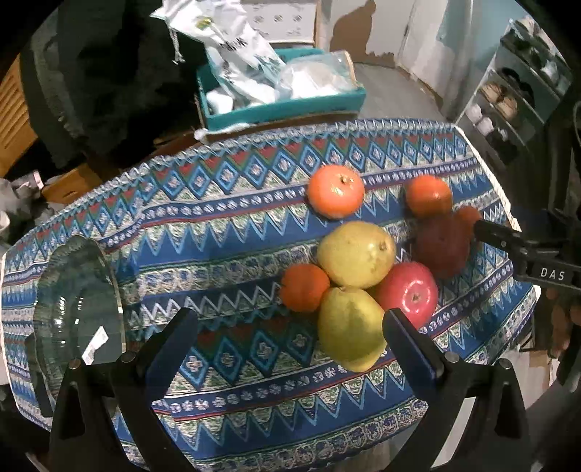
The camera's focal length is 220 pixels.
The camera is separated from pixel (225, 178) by 25.6cm.
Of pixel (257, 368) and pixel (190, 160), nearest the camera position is pixel (257, 368).
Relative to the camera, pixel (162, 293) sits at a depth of 19.1cm.
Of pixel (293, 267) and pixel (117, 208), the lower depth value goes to pixel (293, 267).
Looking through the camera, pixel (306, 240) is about 24.7cm away.
